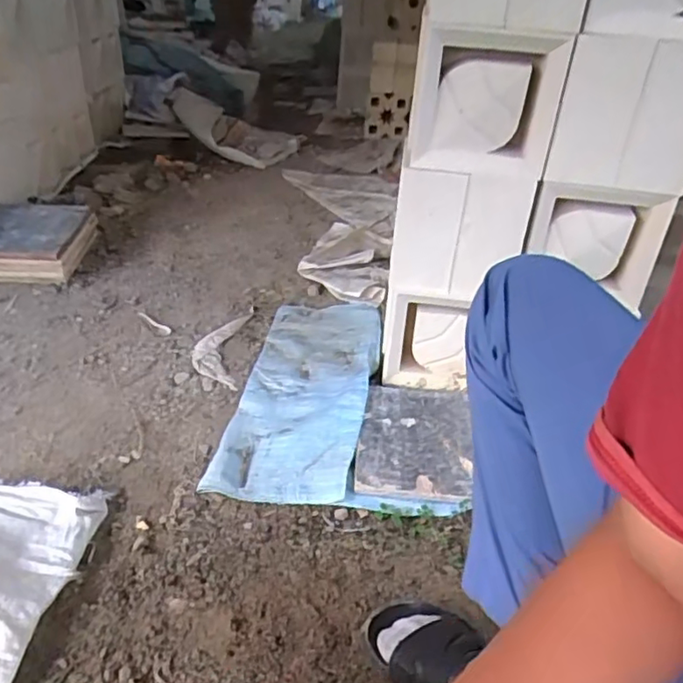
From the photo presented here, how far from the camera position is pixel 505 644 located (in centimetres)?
38.9

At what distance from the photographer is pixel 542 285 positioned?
605 mm

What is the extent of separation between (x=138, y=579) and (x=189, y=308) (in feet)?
2.30

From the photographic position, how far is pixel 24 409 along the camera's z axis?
103.9 cm

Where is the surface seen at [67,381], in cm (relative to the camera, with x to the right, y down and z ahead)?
(-50.1, 7.3, 112.9)

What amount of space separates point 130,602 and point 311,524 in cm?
26.0

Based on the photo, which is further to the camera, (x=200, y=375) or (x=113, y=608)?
(x=200, y=375)

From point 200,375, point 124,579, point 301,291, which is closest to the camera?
point 124,579

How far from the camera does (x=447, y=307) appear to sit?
1.08 meters

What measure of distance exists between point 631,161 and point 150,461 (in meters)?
0.88

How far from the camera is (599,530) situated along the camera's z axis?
16.46 inches

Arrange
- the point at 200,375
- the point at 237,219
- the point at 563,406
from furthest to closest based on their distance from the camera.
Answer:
the point at 237,219
the point at 200,375
the point at 563,406

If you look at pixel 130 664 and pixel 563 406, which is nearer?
pixel 563 406

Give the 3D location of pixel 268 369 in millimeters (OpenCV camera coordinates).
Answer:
(-141, 53, 1189)

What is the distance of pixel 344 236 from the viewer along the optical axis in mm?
1830

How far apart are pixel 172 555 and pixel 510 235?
72.3 cm

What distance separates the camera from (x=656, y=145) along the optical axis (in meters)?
0.93

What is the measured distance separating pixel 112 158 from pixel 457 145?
5.012 feet

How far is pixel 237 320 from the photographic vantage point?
1.35m

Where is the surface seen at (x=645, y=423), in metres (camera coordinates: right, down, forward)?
(0.166, 0.045, 0.337)

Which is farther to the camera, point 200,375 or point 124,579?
point 200,375

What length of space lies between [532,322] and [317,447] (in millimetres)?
498

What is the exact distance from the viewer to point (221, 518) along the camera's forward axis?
88.5cm
